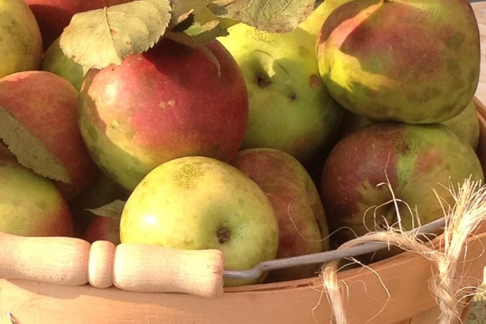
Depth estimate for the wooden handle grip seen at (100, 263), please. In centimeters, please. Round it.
44

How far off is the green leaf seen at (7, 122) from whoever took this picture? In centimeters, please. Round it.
51

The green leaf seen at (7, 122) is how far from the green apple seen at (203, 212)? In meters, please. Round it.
0.10

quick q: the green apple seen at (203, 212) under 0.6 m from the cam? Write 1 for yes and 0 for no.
1

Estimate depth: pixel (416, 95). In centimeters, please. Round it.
53

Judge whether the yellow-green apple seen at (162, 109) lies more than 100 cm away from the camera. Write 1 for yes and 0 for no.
0

